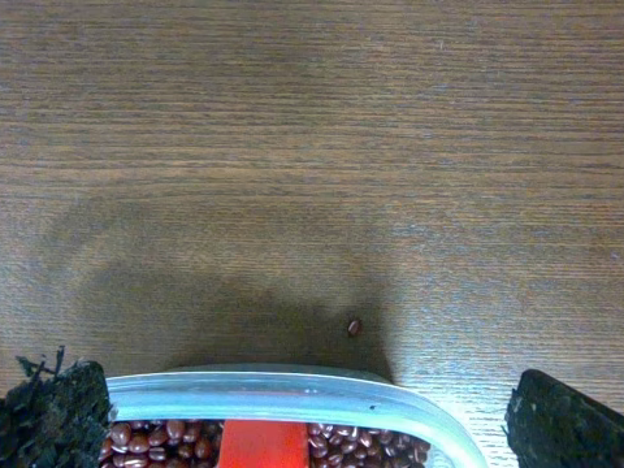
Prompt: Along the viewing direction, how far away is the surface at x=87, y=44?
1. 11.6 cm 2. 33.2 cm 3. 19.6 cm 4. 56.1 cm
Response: 3. 19.6 cm

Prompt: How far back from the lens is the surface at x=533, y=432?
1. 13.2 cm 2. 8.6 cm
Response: 2. 8.6 cm

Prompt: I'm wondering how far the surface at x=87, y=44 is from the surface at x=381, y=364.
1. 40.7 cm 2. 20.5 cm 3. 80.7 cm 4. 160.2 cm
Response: 2. 20.5 cm

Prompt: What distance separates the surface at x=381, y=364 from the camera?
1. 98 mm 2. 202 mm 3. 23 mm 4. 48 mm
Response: 2. 202 mm

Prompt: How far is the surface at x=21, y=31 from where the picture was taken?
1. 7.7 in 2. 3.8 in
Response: 1. 7.7 in

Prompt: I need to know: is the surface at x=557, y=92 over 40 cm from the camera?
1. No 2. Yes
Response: 1. No

